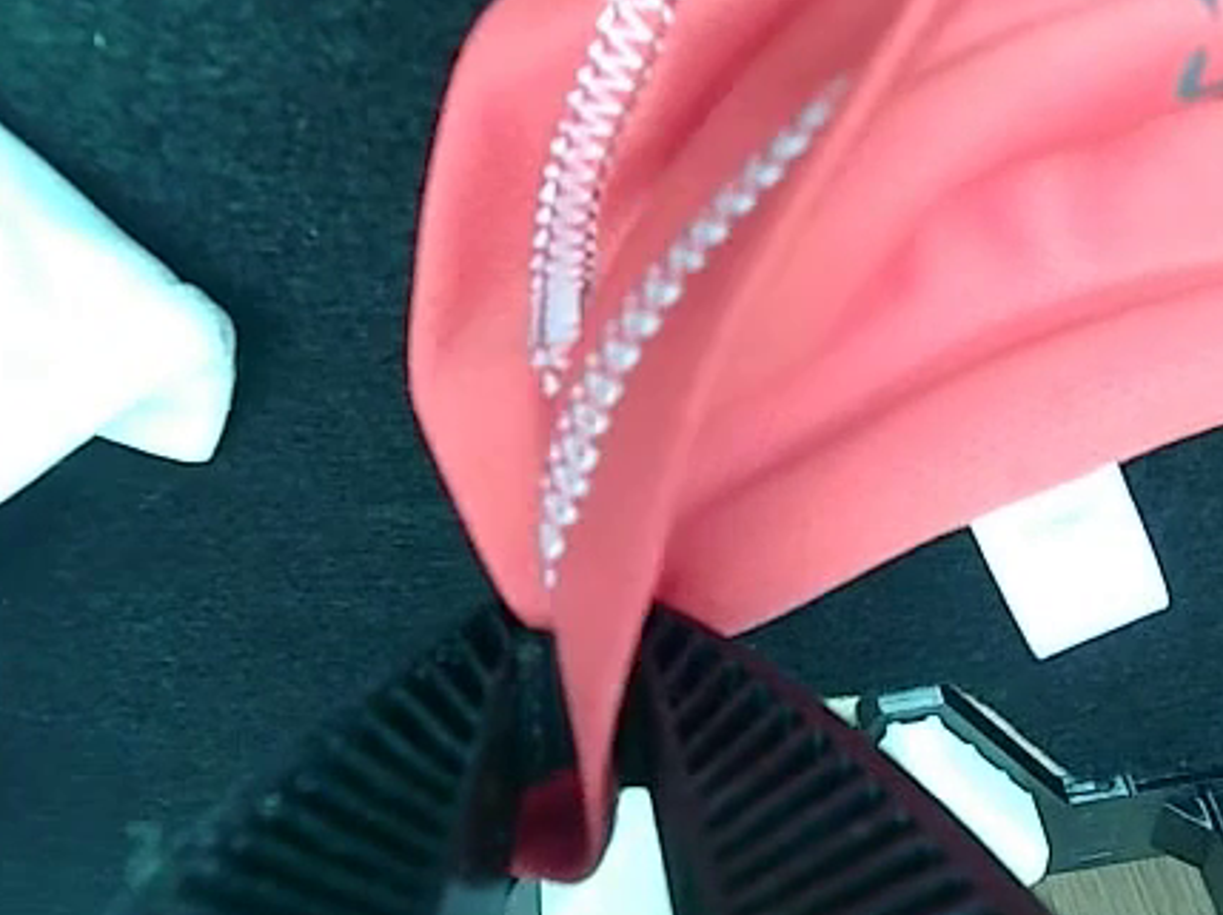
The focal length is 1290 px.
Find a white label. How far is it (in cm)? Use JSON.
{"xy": [1076, 560], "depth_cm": 22.8}
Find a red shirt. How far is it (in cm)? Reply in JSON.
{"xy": [1019, 203], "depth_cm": 14.6}
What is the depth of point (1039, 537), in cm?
22.3
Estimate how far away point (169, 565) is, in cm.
20.1
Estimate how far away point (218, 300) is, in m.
0.169
